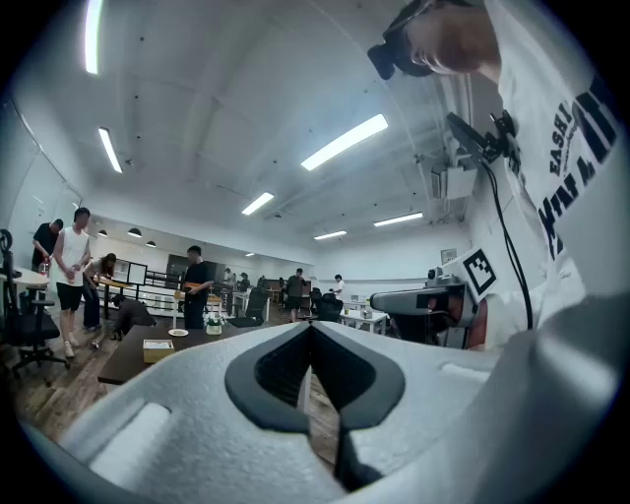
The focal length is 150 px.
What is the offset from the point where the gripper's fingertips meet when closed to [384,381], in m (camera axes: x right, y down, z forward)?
(0.020, -0.002, -0.066)

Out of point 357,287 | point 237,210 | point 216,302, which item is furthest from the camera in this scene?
point 357,287

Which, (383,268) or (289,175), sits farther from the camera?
(383,268)

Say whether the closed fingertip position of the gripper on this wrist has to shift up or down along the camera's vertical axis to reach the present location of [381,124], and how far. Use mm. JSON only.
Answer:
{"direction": "up", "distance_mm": 1419}

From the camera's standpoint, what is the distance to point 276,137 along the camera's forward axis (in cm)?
234.3

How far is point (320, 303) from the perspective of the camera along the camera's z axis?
2495mm

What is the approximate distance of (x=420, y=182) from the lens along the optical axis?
279.0cm

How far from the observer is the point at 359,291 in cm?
528.5

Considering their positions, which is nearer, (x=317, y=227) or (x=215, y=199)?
(x=215, y=199)

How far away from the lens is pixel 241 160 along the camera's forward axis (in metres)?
2.895

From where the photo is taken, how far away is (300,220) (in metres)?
5.271

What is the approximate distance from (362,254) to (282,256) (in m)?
3.093

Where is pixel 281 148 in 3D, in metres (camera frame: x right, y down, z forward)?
(-0.619, -2.029, 2.580)

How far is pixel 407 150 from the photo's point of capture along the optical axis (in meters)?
2.150

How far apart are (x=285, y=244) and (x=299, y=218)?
136.2 cm

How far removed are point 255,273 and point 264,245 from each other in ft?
6.589

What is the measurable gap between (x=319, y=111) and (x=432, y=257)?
4730 mm

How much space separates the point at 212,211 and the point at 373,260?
18.373 feet

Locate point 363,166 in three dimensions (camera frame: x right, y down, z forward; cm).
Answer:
(106.5, -173.3, 275.8)

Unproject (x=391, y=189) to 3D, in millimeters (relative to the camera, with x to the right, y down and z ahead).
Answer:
(1922, -1484, 3228)

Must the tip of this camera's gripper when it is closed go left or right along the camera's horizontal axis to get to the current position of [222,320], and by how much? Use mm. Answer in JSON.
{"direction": "left", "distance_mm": 777}

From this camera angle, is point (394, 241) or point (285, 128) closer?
point (285, 128)

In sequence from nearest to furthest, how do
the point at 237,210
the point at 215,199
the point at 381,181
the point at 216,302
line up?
the point at 216,302 < the point at 381,181 < the point at 215,199 < the point at 237,210

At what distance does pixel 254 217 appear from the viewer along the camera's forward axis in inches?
197.83

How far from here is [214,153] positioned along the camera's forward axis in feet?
8.520

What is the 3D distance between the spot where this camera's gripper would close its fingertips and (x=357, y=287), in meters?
5.688

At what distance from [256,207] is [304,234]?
3.648 meters
